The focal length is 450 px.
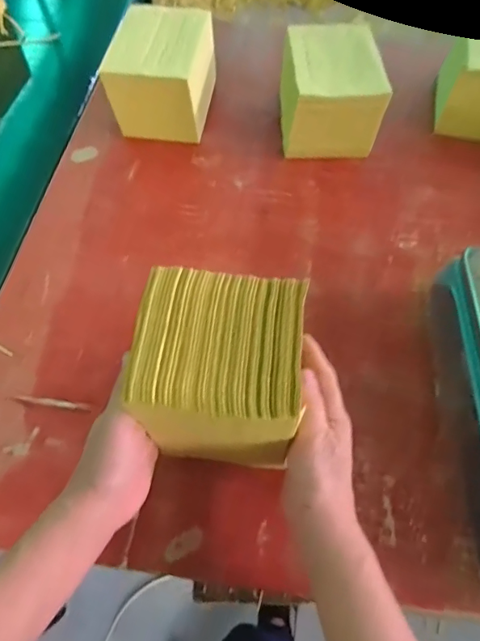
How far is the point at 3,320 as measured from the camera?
53.8cm

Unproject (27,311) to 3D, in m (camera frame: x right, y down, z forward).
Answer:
(-0.256, -0.011, 0.544)

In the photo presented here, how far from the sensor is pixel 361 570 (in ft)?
1.050

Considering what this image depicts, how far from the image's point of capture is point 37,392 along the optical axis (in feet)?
1.615

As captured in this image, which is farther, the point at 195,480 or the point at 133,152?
the point at 133,152

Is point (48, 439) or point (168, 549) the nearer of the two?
point (168, 549)

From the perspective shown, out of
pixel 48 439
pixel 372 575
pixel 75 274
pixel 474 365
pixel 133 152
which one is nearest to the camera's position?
pixel 372 575

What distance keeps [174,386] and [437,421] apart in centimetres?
28.8

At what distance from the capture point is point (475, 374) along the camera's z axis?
0.406 metres

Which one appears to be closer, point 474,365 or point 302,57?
point 474,365

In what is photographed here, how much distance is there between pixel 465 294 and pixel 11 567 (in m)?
0.439

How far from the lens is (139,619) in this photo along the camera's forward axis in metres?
1.128

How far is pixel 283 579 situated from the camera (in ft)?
1.318

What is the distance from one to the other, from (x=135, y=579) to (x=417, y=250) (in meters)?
1.077

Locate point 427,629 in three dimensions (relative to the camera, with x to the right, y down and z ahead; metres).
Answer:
(0.465, 0.765, 1.125)

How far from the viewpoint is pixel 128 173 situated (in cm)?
65.3

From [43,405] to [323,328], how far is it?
1.048 ft

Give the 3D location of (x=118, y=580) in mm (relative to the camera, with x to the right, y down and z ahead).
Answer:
(-311, 664, 1159)

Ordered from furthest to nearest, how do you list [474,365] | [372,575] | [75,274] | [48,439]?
[75,274], [48,439], [474,365], [372,575]

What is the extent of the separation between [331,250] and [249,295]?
0.850ft

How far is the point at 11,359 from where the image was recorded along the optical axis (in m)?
0.511

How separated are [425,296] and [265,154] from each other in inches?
12.41

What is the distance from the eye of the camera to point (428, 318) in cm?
52.2
